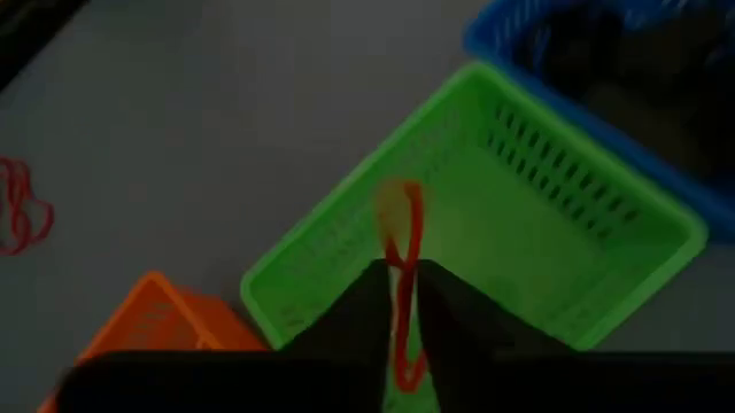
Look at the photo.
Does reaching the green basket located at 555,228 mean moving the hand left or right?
right
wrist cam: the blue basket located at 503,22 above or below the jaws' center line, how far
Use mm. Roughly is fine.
77 up
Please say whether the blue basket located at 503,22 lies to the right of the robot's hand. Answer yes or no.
yes
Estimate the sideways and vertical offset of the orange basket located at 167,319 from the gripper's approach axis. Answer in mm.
124 left, then 75 down
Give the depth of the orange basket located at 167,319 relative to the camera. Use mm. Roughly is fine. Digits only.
208
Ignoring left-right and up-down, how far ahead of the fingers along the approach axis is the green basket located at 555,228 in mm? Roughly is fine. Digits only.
81
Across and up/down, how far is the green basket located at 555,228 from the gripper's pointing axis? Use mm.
84 right, then 21 down
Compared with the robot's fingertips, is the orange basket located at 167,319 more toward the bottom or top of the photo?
bottom
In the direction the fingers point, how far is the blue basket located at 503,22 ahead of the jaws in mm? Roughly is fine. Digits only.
105
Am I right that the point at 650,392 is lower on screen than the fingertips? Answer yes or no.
yes
